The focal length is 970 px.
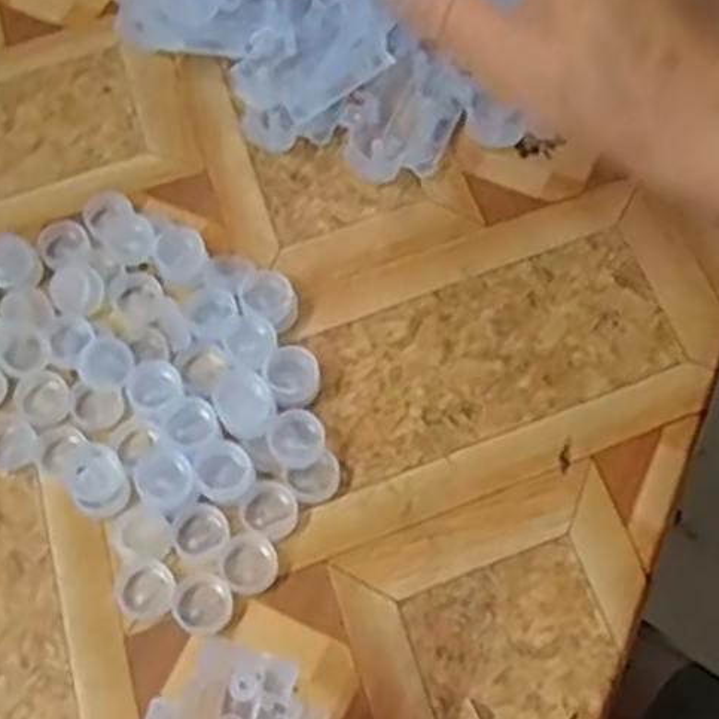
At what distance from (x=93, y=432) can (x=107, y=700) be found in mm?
99

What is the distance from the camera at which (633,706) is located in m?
0.47

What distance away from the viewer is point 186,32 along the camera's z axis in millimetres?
425

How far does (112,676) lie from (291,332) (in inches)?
5.69

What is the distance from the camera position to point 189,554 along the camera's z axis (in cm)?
33.0

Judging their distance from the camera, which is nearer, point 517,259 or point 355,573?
point 355,573

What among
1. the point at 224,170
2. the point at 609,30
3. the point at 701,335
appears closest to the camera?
the point at 609,30

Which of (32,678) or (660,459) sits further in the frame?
(660,459)

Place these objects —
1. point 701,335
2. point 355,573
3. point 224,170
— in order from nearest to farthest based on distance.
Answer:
point 355,573, point 701,335, point 224,170

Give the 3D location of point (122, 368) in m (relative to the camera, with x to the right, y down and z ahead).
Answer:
(-0.088, 0.003, 0.357)

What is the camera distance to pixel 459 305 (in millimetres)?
386

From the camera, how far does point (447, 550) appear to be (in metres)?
0.33

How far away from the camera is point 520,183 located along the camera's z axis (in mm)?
417

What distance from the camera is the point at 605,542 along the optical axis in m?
0.34

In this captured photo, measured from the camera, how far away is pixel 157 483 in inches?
13.30

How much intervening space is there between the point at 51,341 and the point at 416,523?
155 millimetres

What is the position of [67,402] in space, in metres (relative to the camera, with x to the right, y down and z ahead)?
(-0.112, 0.017, 0.364)

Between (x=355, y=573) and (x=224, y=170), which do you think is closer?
(x=355, y=573)

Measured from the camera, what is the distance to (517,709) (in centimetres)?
30.6

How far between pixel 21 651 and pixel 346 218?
0.21 meters

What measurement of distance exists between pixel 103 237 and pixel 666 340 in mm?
226

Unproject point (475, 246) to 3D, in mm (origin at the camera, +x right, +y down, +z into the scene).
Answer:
(47, -46, 402)

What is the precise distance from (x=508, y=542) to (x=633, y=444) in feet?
0.20
